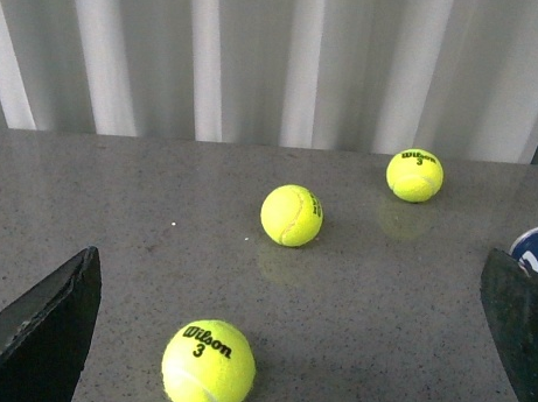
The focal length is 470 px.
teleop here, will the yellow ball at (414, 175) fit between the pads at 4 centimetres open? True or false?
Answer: false
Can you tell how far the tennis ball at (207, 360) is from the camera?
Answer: The depth is 32.3 centimetres.
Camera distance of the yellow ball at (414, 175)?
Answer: About 57.6 centimetres from the camera.
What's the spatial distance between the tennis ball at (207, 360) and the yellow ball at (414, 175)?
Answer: Just about 36.9 centimetres.
